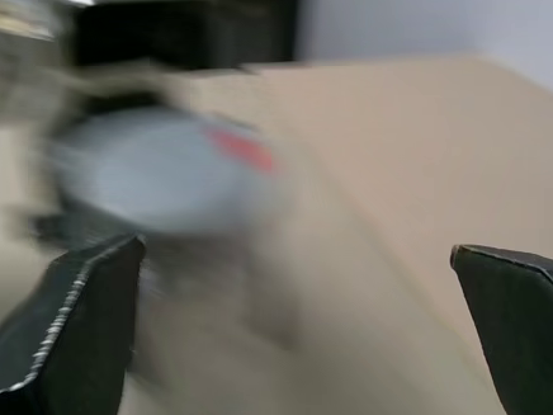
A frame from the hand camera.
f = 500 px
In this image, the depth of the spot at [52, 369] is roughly 6.0 centimetres.
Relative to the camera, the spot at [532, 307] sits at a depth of 7.7 centimetres.
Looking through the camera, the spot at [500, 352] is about 8.7 centimetres away.
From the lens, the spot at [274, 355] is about 31.3 centimetres away.
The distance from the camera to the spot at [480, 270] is 9.3 centimetres.
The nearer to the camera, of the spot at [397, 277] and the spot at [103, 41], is the spot at [103, 41].
